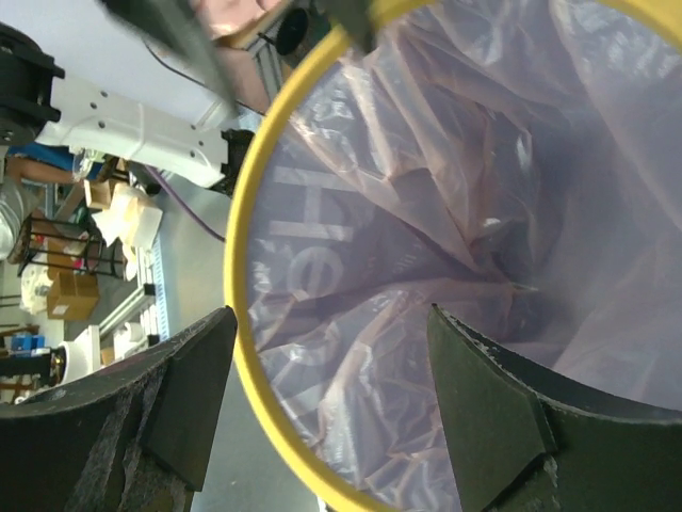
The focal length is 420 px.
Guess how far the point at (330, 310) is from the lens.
26.7 cm
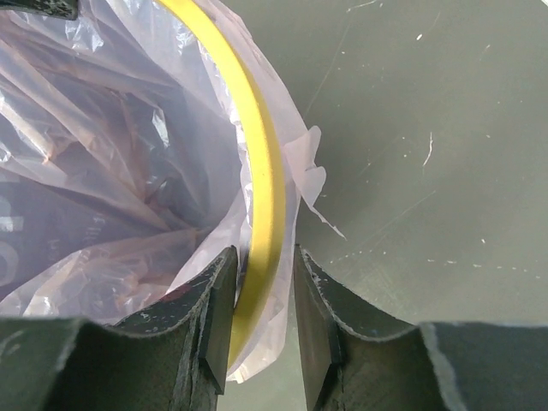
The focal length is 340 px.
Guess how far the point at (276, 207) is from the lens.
14.2 cm
